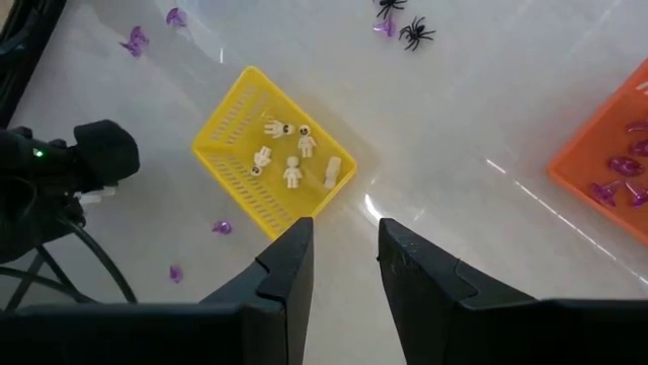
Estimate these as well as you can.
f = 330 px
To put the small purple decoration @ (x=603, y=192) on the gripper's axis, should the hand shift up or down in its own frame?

down

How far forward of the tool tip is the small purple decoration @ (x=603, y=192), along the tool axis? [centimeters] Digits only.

15.8

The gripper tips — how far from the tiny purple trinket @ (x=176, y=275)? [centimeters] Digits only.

39.5

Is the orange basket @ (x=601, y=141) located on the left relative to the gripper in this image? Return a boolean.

false

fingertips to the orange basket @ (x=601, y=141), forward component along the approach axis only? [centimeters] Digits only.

17.4

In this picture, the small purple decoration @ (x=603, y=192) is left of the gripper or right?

right

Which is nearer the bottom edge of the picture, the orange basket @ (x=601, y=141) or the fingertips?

the fingertips

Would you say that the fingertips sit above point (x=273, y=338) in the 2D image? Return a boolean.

true

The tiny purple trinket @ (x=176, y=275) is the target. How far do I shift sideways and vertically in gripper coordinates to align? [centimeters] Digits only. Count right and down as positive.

(-20.2, 21.3)

